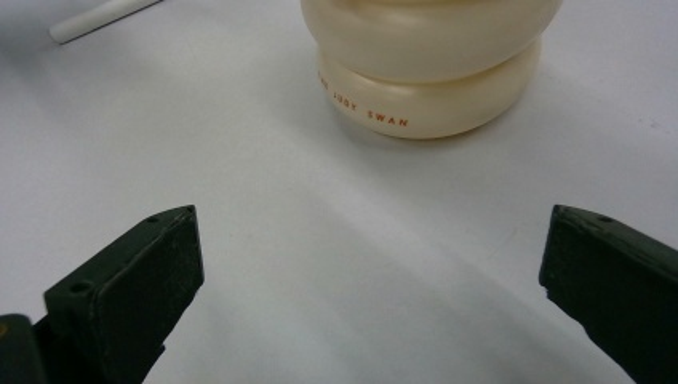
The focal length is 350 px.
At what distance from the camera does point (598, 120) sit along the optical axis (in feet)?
0.500

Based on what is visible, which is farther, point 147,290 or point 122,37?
point 122,37

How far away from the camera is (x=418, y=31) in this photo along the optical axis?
111mm

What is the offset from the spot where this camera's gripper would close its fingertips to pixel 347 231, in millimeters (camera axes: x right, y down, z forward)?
(-5, 10, 32)

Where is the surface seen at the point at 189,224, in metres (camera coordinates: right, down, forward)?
(-0.036, 0.008, 0.084)

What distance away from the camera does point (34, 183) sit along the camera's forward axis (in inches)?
7.43

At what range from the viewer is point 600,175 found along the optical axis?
0.139 meters

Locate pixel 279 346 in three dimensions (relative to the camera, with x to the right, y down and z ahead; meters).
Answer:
(-0.021, 0.056, 0.124)

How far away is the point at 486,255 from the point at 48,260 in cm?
19.3

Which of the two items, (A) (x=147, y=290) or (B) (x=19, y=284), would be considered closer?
(A) (x=147, y=290)

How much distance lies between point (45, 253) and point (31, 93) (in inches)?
5.53

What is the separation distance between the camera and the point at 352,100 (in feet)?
0.484

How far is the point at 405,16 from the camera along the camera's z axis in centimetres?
11.0

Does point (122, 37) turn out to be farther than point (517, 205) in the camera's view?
Yes

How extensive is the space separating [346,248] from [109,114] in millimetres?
173

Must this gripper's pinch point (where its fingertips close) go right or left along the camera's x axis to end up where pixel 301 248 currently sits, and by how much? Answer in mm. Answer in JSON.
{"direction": "left", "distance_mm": 24}

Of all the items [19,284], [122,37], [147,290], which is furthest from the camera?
[122,37]

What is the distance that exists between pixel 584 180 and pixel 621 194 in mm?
13

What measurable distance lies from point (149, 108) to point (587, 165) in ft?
0.750

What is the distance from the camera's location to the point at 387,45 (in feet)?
0.382

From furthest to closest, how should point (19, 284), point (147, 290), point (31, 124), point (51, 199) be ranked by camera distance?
point (31, 124)
point (51, 199)
point (19, 284)
point (147, 290)

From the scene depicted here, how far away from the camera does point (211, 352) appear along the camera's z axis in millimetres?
127

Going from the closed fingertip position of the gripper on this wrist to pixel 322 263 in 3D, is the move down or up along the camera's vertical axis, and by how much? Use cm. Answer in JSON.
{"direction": "down", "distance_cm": 2.2}

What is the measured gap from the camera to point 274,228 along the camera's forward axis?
0.150 metres

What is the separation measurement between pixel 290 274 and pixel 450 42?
10.2cm

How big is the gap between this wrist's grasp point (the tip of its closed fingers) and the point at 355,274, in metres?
0.033

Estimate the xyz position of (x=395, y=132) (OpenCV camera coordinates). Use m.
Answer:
(0.024, -0.025, 0.148)
